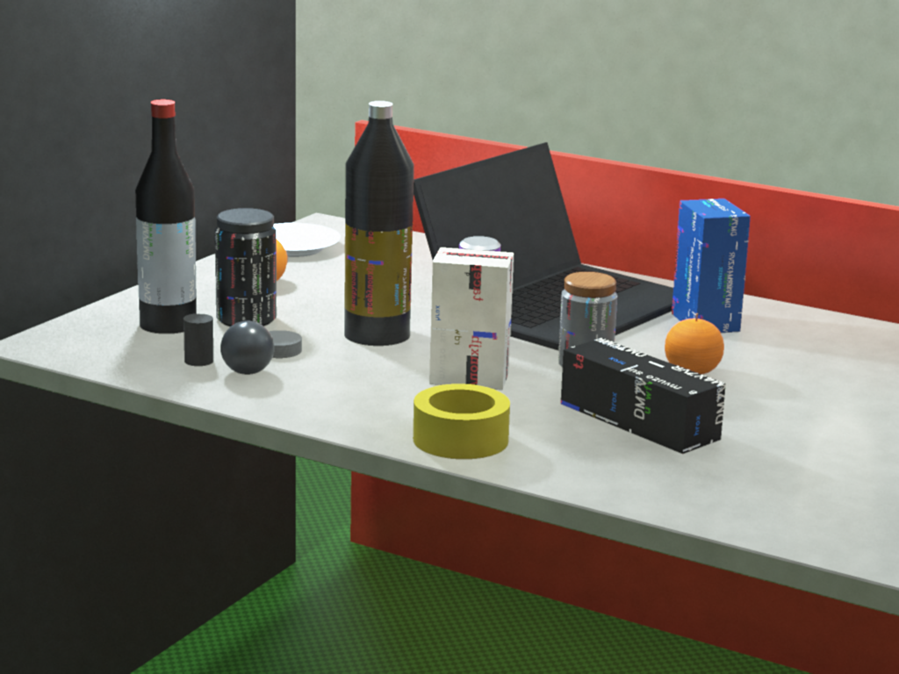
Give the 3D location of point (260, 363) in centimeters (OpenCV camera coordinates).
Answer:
(-23.2, 3.3, 226.5)

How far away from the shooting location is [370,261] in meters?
2.36

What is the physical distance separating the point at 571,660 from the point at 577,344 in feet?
2.67

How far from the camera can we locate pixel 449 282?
222.9cm

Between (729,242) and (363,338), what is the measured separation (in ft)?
1.64

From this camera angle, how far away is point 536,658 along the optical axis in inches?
115.79

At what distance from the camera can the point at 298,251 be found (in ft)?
8.97

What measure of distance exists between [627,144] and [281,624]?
2.52 meters

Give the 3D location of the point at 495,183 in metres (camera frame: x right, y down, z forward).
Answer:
(0.065, -0.217, 2.611)

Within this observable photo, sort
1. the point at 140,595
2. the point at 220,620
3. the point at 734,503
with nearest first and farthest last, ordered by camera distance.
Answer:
the point at 734,503 < the point at 140,595 < the point at 220,620

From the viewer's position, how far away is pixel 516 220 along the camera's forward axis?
103.65 inches

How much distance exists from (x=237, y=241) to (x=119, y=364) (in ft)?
0.75

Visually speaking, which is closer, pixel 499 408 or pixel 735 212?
pixel 499 408

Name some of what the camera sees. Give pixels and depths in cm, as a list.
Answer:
- box (471, 318): 224.0 cm
- cap (286, 343): 234.9 cm

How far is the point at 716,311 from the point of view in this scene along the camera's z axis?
2475 mm

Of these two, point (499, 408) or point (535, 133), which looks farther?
point (535, 133)

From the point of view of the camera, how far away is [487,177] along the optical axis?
260.0 cm

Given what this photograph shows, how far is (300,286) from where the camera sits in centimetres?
262.6
